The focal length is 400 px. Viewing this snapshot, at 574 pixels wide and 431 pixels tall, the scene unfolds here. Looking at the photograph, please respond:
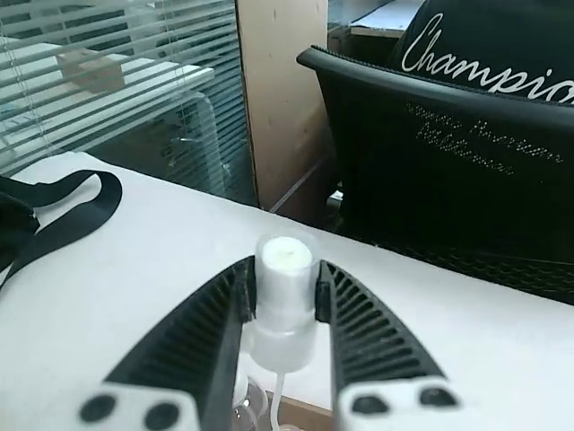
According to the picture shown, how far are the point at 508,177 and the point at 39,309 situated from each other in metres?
0.545

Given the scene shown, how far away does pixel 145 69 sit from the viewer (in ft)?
3.108

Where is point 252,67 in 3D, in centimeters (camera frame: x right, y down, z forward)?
(-12.6, -44.2, 121.0)

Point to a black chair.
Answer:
[448,162]

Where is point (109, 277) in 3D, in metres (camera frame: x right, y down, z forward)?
(-0.217, 0.073, 0.477)

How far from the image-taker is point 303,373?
0.374 meters

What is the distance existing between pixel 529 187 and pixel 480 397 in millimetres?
250

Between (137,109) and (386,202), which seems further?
(137,109)

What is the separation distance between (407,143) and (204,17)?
77.3 centimetres

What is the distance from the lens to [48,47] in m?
0.746

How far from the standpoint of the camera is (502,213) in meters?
0.520

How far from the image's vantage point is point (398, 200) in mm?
604

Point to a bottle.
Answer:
(252,416)

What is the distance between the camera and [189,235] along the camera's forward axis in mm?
545

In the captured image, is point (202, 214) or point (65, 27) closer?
point (202, 214)

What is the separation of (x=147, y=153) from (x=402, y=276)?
779 millimetres

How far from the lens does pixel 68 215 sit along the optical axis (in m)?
0.556

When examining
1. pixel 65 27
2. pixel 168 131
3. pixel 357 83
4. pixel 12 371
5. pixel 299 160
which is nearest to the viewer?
pixel 12 371

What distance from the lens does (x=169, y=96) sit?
1034 millimetres
